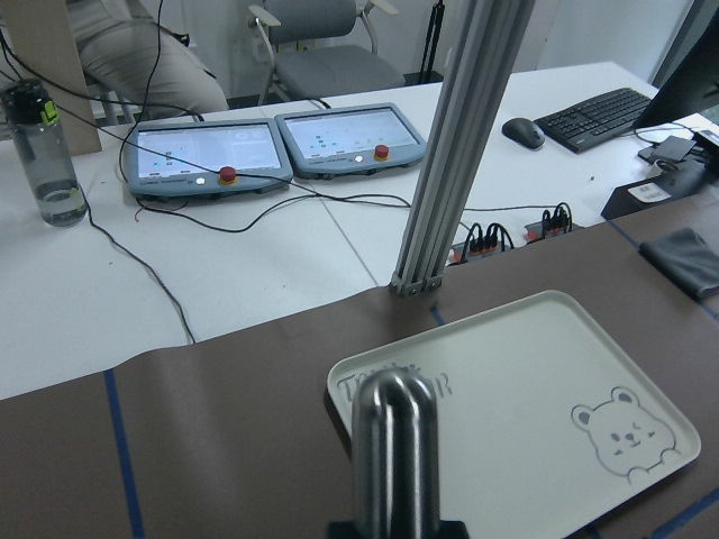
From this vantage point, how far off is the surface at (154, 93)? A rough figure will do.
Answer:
Roughly 120 centimeters from the viewpoint.
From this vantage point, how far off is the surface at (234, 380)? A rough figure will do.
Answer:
Roughly 59 centimeters from the viewpoint.
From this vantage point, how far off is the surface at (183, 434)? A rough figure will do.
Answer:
Roughly 54 centimeters from the viewpoint.
